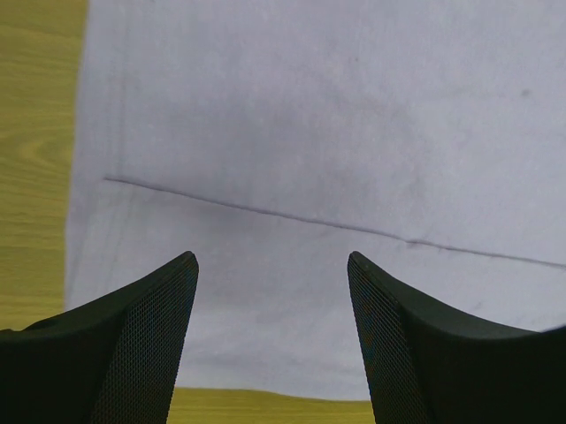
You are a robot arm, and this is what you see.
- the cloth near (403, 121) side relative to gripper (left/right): Right.
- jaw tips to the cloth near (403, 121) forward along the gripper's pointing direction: 104 millimeters.
